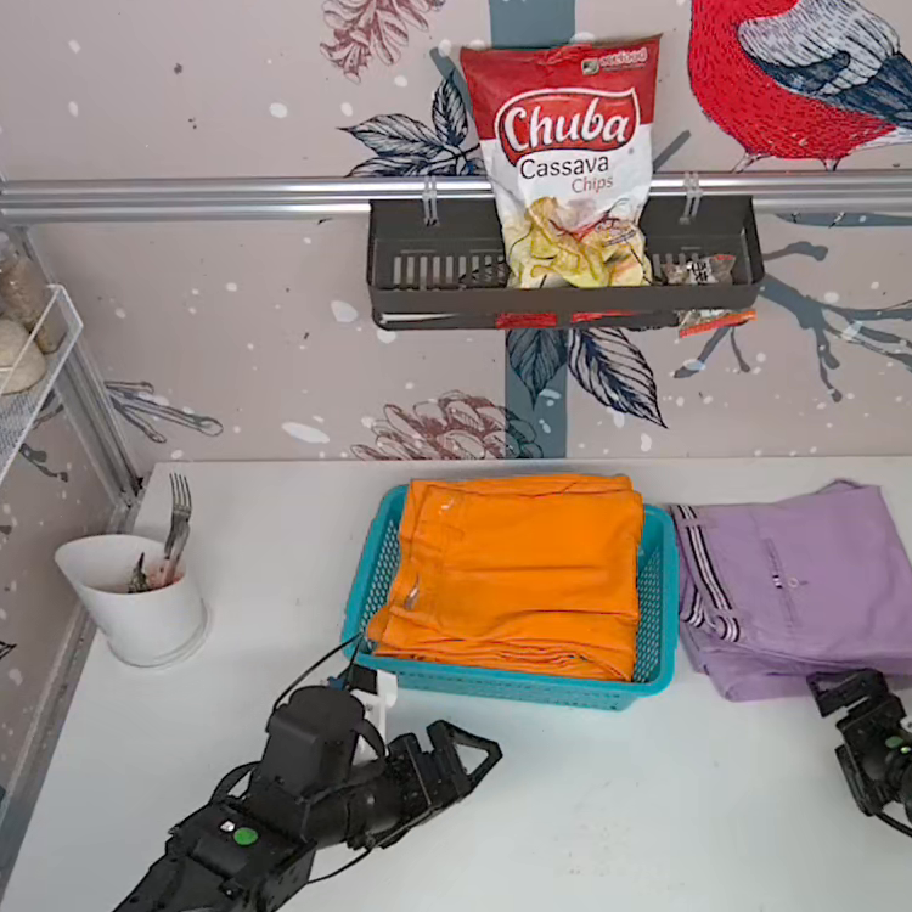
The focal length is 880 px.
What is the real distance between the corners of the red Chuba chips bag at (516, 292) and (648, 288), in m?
0.134
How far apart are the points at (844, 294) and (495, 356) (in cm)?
44.4
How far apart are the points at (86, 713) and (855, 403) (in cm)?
106.1
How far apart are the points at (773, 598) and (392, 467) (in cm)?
54.8
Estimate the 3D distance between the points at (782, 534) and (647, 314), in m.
0.362
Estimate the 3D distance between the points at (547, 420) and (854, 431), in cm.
42.9
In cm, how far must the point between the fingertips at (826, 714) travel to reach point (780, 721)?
7.8
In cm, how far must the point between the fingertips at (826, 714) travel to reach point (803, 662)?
10.7
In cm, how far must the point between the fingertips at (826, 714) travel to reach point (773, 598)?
16.9
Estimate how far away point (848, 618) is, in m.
1.047
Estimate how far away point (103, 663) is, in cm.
104.4
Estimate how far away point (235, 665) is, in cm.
104.7
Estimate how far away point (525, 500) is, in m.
1.028
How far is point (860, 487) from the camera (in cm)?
120.1
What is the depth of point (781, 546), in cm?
112.0
